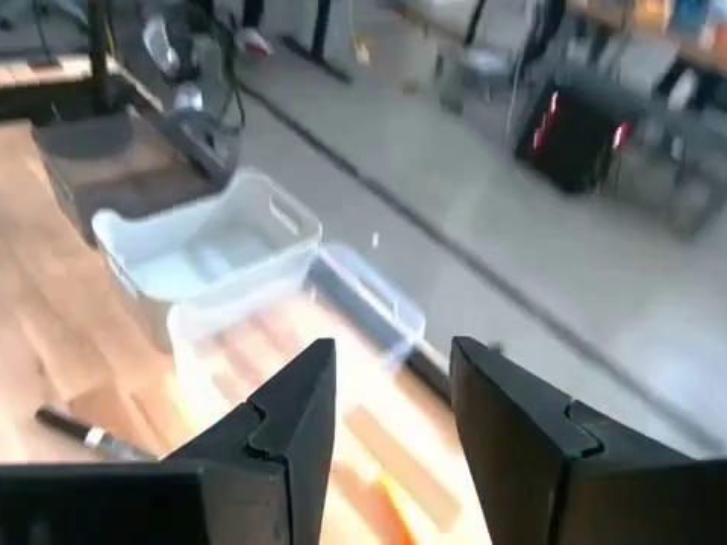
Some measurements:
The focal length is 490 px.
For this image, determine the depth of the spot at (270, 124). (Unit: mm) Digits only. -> 2602
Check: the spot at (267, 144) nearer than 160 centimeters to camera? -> No.
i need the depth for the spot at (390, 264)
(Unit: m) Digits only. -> 2.033
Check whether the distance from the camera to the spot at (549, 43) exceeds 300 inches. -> No.
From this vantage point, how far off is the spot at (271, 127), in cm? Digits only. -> 259.3
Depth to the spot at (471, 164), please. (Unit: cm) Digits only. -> 284.8
